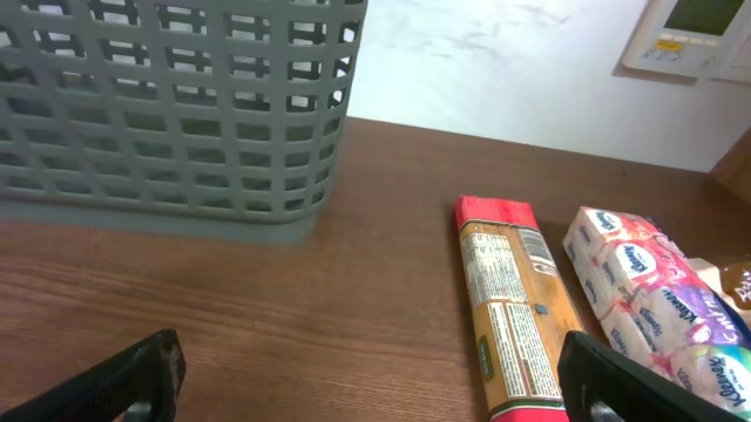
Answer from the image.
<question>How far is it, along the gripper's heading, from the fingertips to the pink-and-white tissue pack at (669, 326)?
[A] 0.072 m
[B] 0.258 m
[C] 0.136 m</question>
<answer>[C] 0.136 m</answer>
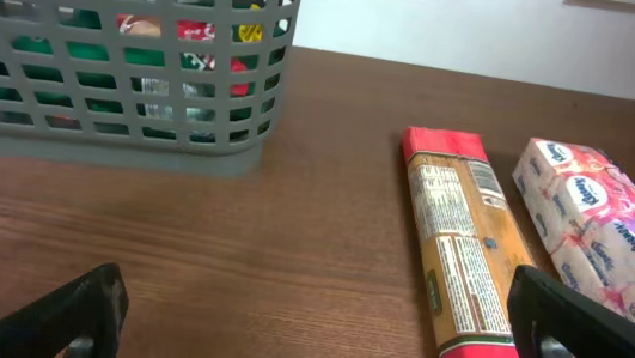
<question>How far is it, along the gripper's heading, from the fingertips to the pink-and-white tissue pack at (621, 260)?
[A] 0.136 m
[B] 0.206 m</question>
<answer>[A] 0.136 m</answer>
